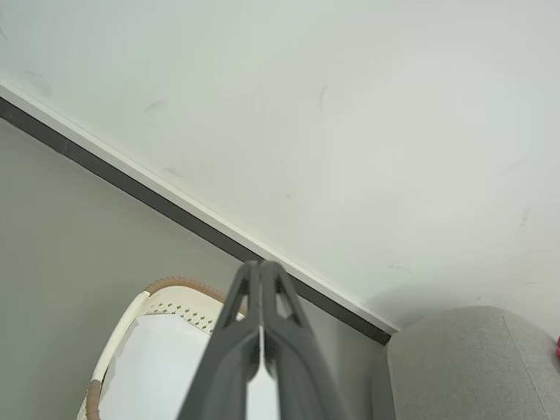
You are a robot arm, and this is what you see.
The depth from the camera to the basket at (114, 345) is 32.6 centimeters.
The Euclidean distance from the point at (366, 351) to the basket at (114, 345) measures 68.8 centimeters.
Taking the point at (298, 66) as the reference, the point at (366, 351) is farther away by 30.7 centimeters.
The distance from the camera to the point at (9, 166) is 56.9 centimeters.
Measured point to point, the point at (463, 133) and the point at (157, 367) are 57.5 centimeters apart.
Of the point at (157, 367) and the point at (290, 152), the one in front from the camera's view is the point at (157, 367).
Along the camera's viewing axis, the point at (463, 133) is 59.4 centimeters out.
